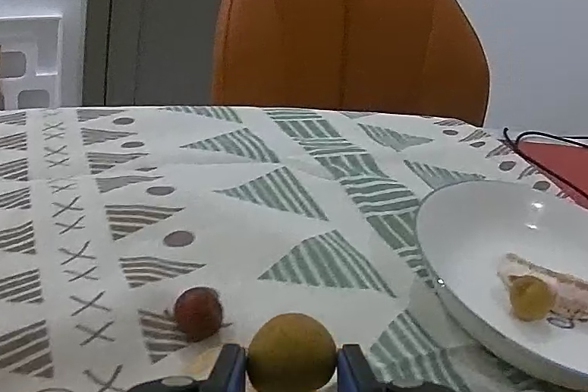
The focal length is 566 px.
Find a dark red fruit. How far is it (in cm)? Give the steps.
Position in the image: (197, 311)
Opposite edges: (189, 289), (206, 339)
Apparent size = sqrt((206 - 189)^2 + (339 - 289)^2) = 53 px
Actual size: about 2.6 cm
Distance from the camera = focal length * actual size / apparent size = 566 * 2.6 / 53 = 27.8 cm
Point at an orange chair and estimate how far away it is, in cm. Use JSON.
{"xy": [345, 32], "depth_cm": 82.7}
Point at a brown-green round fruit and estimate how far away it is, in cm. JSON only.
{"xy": [289, 355], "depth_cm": 13.9}
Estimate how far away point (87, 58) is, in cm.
156.8
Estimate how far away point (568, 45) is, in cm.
104.5
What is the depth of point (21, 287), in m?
0.274
